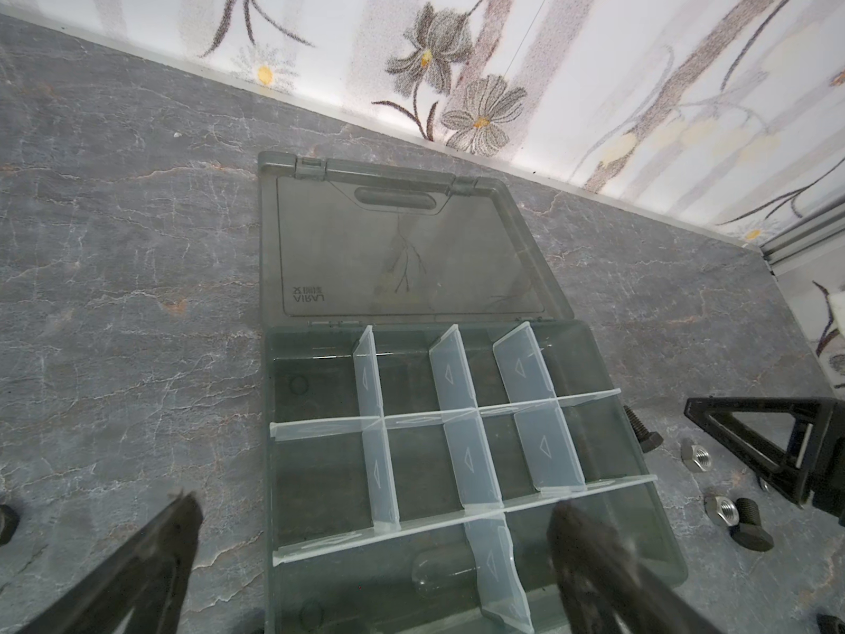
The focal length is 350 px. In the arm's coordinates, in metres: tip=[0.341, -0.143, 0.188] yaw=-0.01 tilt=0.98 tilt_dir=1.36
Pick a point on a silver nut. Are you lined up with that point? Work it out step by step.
Silver nut: at (721, 509)
Where the gripper would land if it went straight down: (293, 515)
Offset right in the image ≈ 0.398 m
Offset up in the image ≈ 0.002 m
Image right, in the arm's axes = (cos(yaw), sin(yaw)) = (cos(-0.01), sin(-0.01)) = (1.000, -0.010)
Image up, in the arm's axes = (-sin(yaw), cos(yaw)) = (0.010, 1.000)
Move = offset right × image right + offset up × image up = 0.398 × (1.000, -0.010) + 0.002 × (0.010, 1.000) = (0.398, -0.002) m
Goal = tip + move = (0.341, -0.143) + (0.398, -0.002) = (0.739, -0.145) m
Length of the move = √(0.398² + (-0.002)²) = 0.398 m
Lined up (within 0.02 m)? 0.398 ≥ 0.02, so no
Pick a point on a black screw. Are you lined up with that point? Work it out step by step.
Black screw: at (749, 533)
Where the gripper would land if it went straight down: (293, 515)
Offset right in the image ≈ 0.413 m
Offset up in the image ≈ -0.017 m
Image right, in the arm's axes = (cos(yaw), sin(yaw)) = (cos(-0.01), sin(-0.01)) = (1.000, -0.010)
Image up, in the arm's axes = (-sin(yaw), cos(yaw)) = (0.010, 1.000)
Move = offset right × image right + offset up × image up = 0.413 × (1.000, -0.010) + (-0.017) × (0.010, 1.000) = (0.413, -0.021) m
Goal = tip + move = (0.341, -0.143) + (0.413, -0.021) = (0.754, -0.164) m
Length of the move = √(0.413² + (-0.021)²) = 0.414 m
Lined up (within 0.02 m)? 0.414 ≥ 0.02, so no
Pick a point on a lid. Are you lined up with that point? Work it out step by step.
Lid: at (390, 245)
Where the gripper would land if it went straight down: (293, 515)
Offset right in the image ≈ 0.076 m
Offset up in the image ≈ 0.232 m
Image right, in the arm's axes = (cos(yaw), sin(yaw)) = (cos(-0.01), sin(-0.01)) = (1.000, -0.010)
Image up, in the arm's axes = (-sin(yaw), cos(yaw)) = (0.010, 1.000)
Move = offset right × image right + offset up × image up = 0.076 × (1.000, -0.010) + 0.232 × (0.010, 1.000) = (0.078, 0.231) m
Goal = tip + move = (0.341, -0.143) + (0.078, 0.231) = (0.419, 0.088) m
Length of the move = √(0.078² + 0.231²) = 0.244 m
Lined up (within 0.02 m)? 0.244 ≥ 0.02, so no
